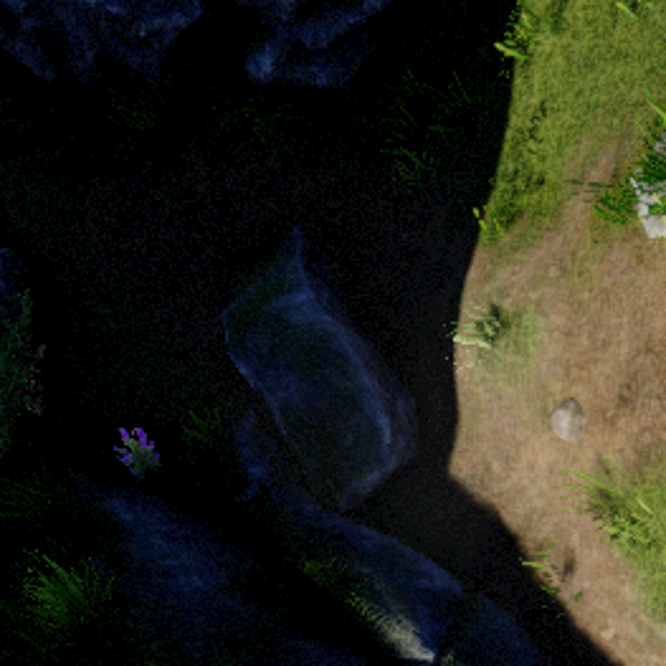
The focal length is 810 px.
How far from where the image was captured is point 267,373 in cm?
833

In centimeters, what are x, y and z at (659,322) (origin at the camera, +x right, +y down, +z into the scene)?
(229, -1, 623)

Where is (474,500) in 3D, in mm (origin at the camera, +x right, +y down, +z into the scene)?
(1339, 1665, 7917)

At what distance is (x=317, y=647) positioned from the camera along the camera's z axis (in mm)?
6348

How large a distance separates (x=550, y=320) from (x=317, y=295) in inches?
102

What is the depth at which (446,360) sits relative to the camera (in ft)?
27.7

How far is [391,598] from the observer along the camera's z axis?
6.69m

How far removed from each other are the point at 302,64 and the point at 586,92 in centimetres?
375

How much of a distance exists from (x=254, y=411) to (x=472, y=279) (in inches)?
102

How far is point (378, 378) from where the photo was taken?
833 centimetres

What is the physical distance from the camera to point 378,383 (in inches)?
324

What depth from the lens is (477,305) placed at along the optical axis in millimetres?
8040

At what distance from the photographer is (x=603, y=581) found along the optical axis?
6706 millimetres

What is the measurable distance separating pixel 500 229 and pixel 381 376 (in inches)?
70.2

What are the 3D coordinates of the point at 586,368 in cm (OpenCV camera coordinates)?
(200, 35, 688)

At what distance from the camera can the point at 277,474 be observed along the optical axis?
26.4 feet
